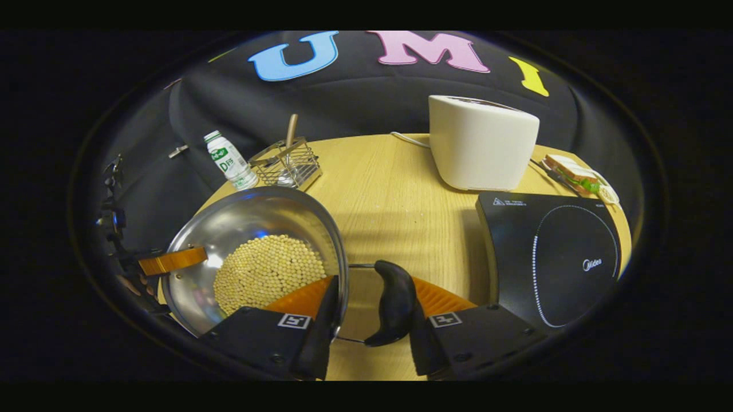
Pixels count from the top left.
Prompt: In terms of depth, which comes first from the camera: the point at (x=250, y=131) or the point at (x=466, y=290)?
Response: The point at (x=466, y=290).

Prompt: Which one is closer to the lens, the point at (x=466, y=142) or the point at (x=401, y=163), in this image?
Response: The point at (x=466, y=142).

Prompt: Give me the range from the camera to the point at (x=341, y=180). Measure in inches.
Response: Approximately 12.1 inches.

